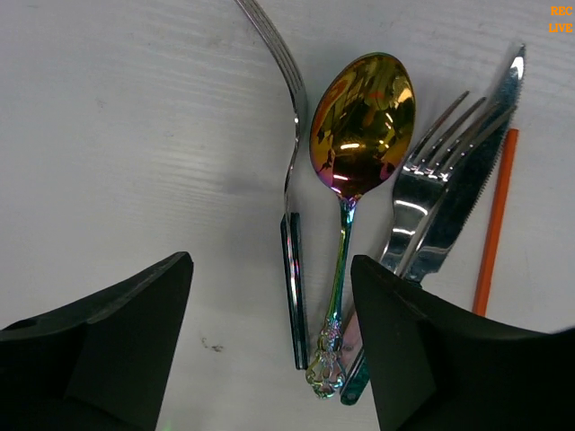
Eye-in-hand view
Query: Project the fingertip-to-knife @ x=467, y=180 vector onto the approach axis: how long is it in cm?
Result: 3.7 cm
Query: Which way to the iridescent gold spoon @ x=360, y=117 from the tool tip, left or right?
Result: Right
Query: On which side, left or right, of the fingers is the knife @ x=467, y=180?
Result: Right
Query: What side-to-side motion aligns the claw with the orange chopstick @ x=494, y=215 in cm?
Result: Right by 11.0 cm
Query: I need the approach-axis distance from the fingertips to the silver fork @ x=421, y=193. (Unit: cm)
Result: 3.6 cm
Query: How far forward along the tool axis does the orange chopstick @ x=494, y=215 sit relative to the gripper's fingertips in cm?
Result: 3.1 cm
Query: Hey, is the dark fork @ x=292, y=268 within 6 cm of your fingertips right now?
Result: Yes
